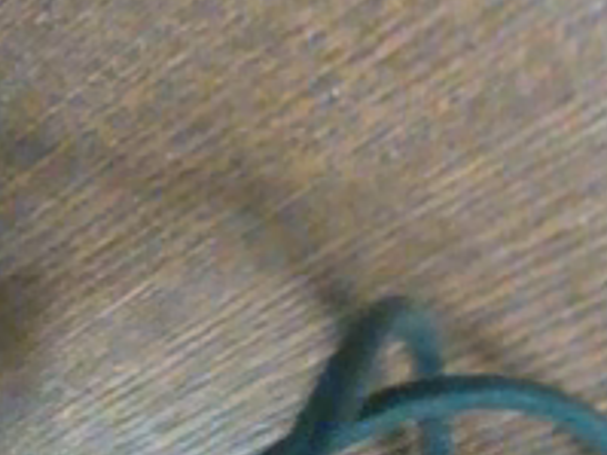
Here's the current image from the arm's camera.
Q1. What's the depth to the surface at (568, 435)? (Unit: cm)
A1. 14.6 centimetres

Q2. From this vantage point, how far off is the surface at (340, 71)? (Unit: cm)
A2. 13.8 centimetres

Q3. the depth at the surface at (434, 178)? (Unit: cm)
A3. 14.0 centimetres

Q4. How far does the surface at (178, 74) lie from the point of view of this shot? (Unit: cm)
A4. 14.3 centimetres

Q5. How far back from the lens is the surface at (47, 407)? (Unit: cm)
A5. 16.5 centimetres

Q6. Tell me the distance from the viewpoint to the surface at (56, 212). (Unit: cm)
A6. 15.4 centimetres

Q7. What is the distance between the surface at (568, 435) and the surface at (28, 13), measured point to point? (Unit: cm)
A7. 9.8 centimetres

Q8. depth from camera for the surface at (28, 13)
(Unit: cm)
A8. 14.6 centimetres

